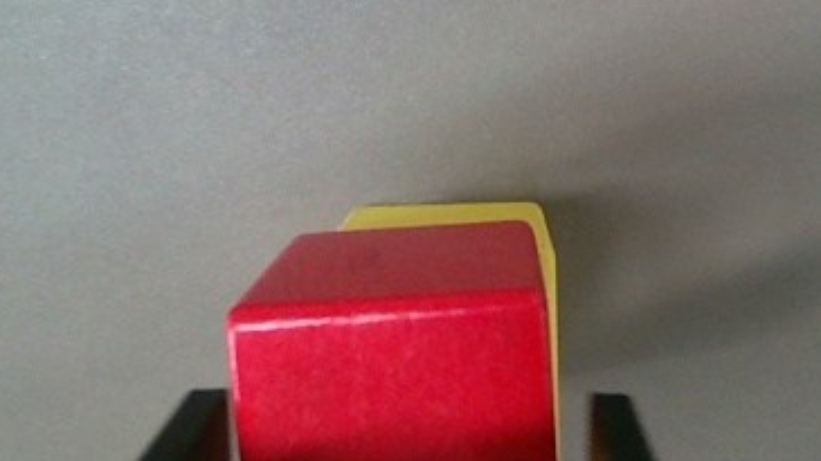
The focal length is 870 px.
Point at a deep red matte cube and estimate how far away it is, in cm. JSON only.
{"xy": [390, 349], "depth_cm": 13.1}
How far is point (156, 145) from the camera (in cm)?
22.9
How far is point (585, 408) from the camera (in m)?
0.23
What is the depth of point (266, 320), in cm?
13.1
